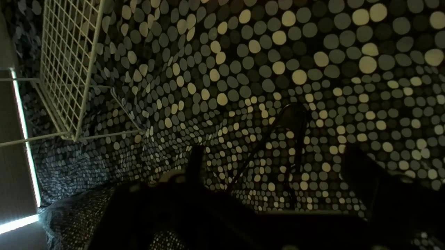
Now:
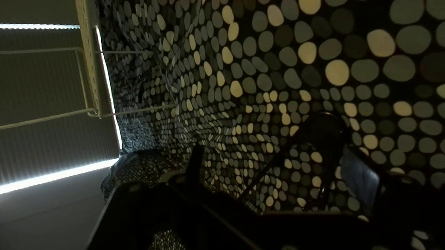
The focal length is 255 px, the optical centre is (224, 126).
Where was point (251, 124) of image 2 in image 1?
[236, 123]
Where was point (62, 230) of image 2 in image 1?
out of view
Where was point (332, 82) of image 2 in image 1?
[297, 83]
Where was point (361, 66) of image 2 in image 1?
[312, 72]
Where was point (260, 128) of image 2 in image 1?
[245, 124]
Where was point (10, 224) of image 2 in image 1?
out of view
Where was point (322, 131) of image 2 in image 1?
[293, 115]
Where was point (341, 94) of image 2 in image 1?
[303, 89]
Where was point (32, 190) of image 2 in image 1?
out of view
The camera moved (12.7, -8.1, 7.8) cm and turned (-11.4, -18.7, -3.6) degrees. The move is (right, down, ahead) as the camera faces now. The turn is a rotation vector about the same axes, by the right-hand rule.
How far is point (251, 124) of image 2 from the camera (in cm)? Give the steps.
In image 1: (236, 123)
Lens distortion: small
With the camera's turn undone = (236, 123) rotated by (11.4, 18.7, 3.6) degrees = (327, 73)
Disparity in x = 327 − 251 = 76 px
Pixels from centre = 327 − 224 = 103 px
Depth = (focal length × move right − pixels from centre × move ahead) ÷ disparity = (255 × 12.7 − 103 × 7.8) ÷ 76 = (3238.5 − 803.4) ÷ 76 = 2435.1 ÷ 76 = 32.0 cm
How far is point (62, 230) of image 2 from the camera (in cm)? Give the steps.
In image 1: out of view, so can't triangulate
Estimated depth ≈ 151.5 cm
